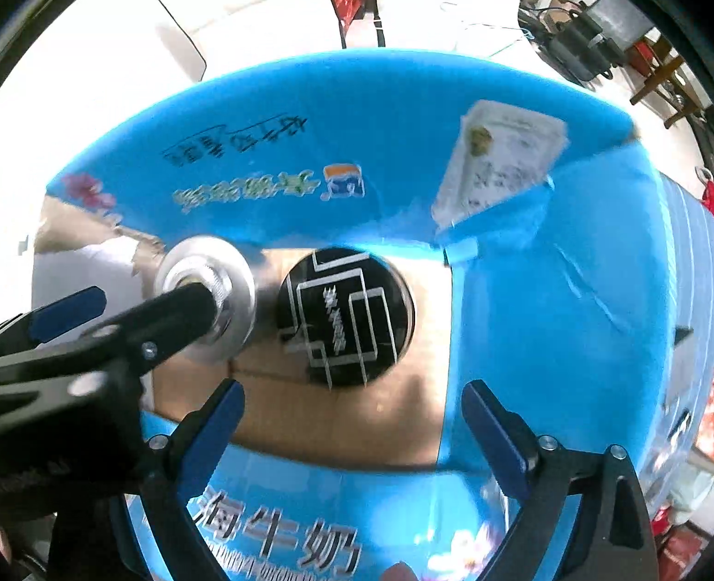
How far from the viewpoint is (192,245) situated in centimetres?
13.6

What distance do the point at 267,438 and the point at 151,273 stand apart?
0.15 m

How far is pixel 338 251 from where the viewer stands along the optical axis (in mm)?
159

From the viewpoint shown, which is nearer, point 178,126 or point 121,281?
point 178,126

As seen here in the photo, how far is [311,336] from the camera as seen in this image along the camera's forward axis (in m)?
0.16

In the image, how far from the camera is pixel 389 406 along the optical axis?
0.16 m

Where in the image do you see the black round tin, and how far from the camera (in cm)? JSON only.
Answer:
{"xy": [346, 316], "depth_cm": 15.8}

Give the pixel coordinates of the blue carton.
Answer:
(562, 313)

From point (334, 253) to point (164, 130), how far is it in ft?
0.36

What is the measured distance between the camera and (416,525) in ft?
0.41

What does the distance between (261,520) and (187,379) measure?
0.12 m

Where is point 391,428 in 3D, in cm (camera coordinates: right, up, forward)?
(2.2, -8.6, 16.2)

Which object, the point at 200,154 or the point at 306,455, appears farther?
the point at 306,455

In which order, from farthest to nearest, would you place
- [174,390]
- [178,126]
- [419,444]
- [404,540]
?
[174,390] > [419,444] > [404,540] > [178,126]

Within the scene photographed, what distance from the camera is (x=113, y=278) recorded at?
0.16 m

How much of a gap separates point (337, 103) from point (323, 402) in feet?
0.53

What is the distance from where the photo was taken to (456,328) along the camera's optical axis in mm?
157

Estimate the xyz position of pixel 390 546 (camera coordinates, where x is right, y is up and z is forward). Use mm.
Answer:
(21, -150, 116)

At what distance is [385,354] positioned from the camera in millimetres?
155
